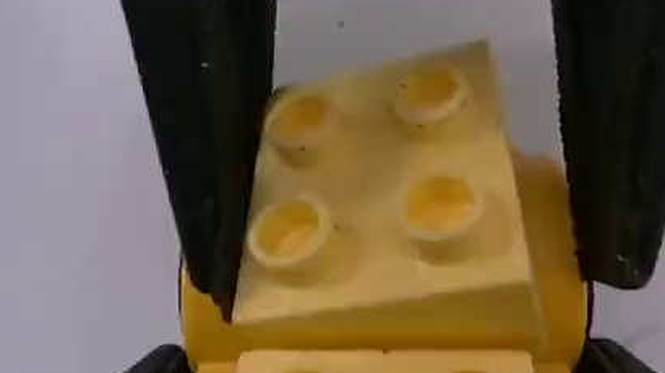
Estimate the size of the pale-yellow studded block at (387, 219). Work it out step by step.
Actual size ≈ 3.6 cm
Endpoints: (387, 340), (389, 64)
Size in pixels = √((389 − 387)² + (340 − 64)²) = 276 px
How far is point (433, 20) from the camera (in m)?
0.172
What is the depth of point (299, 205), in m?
0.075
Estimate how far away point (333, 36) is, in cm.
16.7
